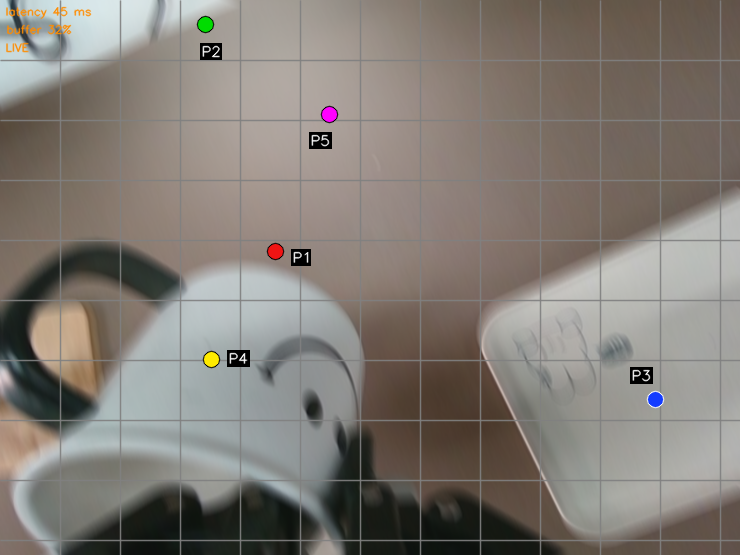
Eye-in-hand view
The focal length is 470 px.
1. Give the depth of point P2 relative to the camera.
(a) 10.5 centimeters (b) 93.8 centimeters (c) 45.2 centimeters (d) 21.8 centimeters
(c) 45.2 centimeters
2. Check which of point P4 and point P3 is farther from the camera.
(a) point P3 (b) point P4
(a) point P3
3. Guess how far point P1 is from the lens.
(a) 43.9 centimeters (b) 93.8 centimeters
(a) 43.9 centimeters
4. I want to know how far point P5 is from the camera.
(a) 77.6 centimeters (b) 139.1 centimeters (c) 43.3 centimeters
(c) 43.3 centimeters
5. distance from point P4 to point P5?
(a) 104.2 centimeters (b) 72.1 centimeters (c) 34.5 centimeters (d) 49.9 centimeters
(c) 34.5 centimeters
